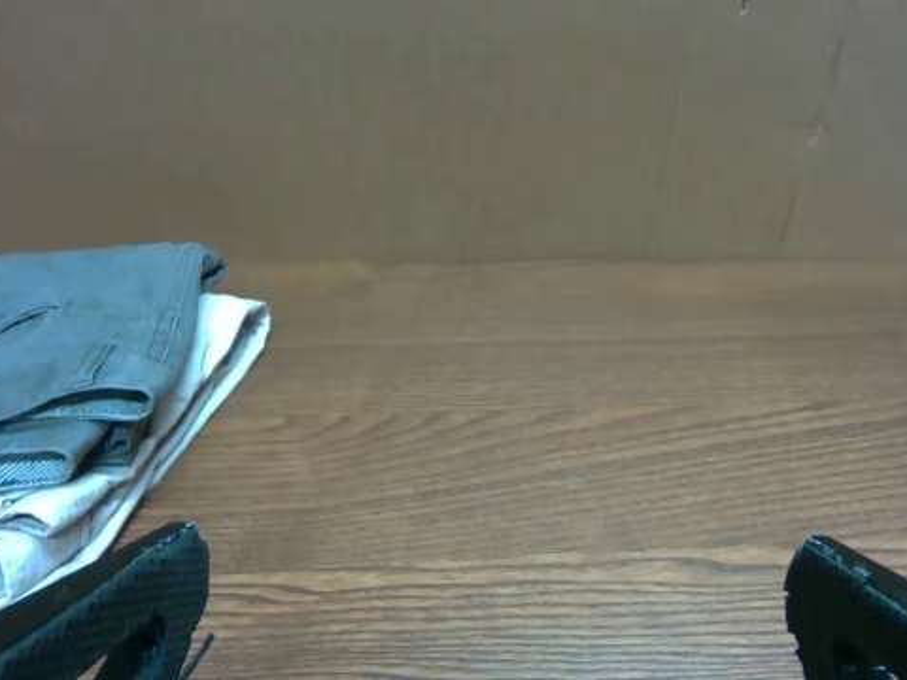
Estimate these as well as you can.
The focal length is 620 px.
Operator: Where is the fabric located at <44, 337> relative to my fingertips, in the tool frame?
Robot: Left by 24.1 cm / down by 6.6 cm / forward by 21.6 cm.
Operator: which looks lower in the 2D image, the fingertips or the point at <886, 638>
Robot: The point at <886, 638>.
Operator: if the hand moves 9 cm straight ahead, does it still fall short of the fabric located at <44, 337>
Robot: Yes.
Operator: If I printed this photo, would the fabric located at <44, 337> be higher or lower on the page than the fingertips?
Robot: Higher.
